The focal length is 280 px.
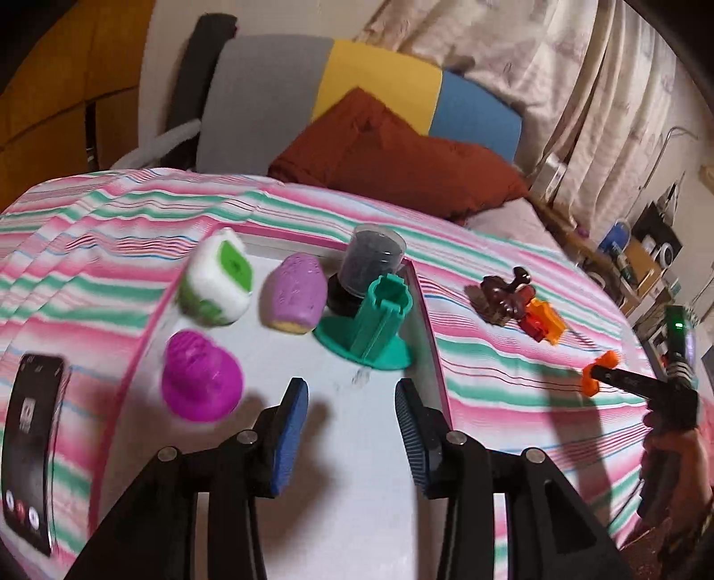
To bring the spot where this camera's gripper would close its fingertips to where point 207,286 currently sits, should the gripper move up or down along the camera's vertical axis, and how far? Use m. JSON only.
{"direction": "up", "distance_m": 0.050}

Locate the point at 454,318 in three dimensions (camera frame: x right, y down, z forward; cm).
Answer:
(9.8, 0.6, 24.9)

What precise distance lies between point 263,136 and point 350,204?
0.60 meters

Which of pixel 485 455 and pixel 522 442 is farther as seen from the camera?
pixel 522 442

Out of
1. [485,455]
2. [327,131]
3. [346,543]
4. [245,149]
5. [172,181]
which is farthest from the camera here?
[245,149]

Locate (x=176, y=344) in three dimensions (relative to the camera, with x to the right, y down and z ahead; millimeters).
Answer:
(-88, 16, 117)

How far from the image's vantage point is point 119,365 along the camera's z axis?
13.6 centimetres

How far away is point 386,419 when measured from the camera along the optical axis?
16.7 centimetres

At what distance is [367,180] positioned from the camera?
43.5 centimetres

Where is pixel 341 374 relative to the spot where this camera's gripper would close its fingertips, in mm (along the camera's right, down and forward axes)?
(-6, 8, 50)

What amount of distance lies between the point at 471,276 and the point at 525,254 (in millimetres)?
239

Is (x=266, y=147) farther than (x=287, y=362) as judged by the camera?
Yes

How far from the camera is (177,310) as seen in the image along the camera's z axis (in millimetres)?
167

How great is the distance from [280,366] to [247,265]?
7.6 cm

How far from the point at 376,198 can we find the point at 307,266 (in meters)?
0.30

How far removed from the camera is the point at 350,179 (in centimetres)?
43.5

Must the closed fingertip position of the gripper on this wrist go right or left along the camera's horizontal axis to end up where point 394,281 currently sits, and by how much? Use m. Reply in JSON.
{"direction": "right", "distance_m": 0.027}

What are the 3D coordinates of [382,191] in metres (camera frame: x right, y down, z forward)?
(0.054, -0.208, 0.441)

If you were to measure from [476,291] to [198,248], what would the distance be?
29.3 cm

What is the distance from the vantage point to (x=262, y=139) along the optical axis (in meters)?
0.71

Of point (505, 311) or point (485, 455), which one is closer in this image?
point (485, 455)

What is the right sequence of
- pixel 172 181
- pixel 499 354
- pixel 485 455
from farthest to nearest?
pixel 172 181, pixel 499 354, pixel 485 455

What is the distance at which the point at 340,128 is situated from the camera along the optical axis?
1.366 feet

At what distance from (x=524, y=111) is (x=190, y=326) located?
1.19m

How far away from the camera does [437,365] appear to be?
172 millimetres

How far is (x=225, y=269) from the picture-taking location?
156 mm

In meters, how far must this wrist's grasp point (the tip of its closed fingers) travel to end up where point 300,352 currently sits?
0.06
